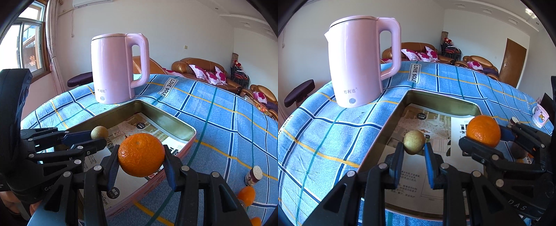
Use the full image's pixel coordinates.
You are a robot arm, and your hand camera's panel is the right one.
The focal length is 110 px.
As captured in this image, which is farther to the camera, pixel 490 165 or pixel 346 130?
pixel 346 130

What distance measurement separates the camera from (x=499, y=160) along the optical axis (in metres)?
0.063

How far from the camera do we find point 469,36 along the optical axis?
2.685m

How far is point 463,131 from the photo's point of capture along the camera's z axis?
0.188 meters

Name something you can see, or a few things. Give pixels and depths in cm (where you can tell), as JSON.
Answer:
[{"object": "orange", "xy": [484, 129], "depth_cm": 9.4}, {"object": "pink kettle", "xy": [356, 66], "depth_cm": 18.0}, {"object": "shallow metal tray", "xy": [441, 97], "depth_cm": 20.3}, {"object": "small yellow-brown fruit", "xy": [414, 141], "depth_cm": 11.3}, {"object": "small printed cup", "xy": [540, 115]}]

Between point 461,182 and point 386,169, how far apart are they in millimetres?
58

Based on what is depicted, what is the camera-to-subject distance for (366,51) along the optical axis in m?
0.177

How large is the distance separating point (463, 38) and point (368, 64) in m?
4.479

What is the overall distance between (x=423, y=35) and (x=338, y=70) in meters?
3.561

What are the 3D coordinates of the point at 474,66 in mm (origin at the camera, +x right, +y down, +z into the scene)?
(1862, -1603, 2576)

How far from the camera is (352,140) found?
0.154 metres

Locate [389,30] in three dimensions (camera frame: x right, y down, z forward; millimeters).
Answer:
(-58, -209, 184)

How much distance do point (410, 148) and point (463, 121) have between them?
0.487ft

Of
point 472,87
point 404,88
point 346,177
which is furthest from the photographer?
point 472,87

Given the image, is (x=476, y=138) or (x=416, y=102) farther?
(x=416, y=102)

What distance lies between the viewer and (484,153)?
0.082 metres

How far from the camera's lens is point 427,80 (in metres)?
0.316

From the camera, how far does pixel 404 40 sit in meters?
2.241
